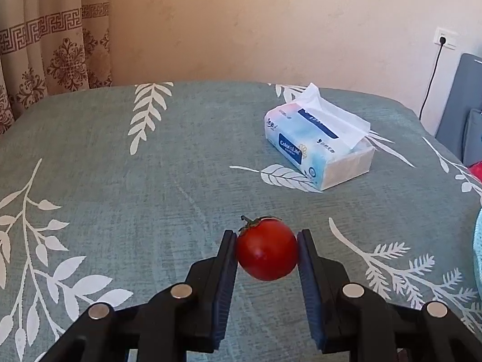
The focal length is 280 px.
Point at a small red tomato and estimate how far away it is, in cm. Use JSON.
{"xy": [267, 248], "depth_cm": 10.8}
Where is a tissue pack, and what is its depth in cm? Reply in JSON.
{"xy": [317, 149], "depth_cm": 31.0}
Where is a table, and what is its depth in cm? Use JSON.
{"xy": [111, 176], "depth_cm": 28.9}
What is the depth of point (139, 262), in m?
0.215
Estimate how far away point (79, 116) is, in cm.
36.2
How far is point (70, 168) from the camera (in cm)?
28.6
